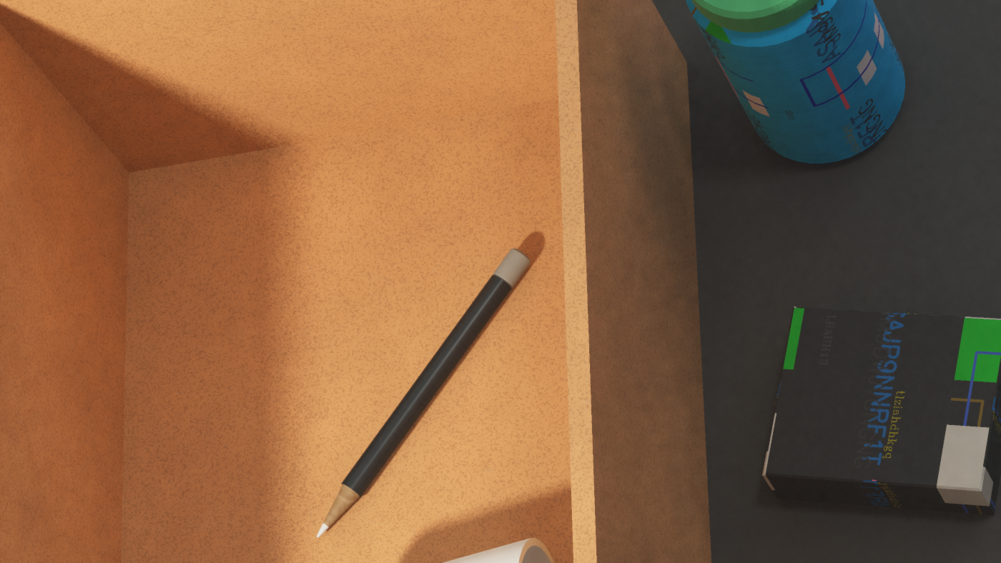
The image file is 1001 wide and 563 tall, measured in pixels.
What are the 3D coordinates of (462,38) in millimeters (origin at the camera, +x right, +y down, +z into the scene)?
(-15, -100, 1684)

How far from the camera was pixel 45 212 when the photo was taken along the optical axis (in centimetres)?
168.0

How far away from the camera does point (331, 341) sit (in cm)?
171.5

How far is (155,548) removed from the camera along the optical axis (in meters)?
1.70

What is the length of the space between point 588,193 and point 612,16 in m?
0.11

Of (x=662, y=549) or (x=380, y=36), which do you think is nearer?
(x=662, y=549)

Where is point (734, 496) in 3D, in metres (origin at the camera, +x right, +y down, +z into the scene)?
(0.093, 0.086, 1.632)

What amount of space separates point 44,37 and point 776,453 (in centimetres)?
34.6

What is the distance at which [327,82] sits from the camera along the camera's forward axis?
5.625 feet

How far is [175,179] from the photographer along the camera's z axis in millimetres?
1774

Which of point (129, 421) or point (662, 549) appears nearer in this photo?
point (662, 549)

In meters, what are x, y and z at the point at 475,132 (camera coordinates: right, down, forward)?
(-0.011, -0.063, 1.737)

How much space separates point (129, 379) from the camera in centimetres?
173.8

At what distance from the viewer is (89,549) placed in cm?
167.0

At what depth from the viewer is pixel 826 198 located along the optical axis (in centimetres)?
167.6

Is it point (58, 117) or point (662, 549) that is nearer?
point (662, 549)

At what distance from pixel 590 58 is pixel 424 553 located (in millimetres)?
230

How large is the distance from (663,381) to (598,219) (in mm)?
92

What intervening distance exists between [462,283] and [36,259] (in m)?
0.18

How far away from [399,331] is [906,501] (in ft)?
0.78

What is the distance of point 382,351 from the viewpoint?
1706 mm
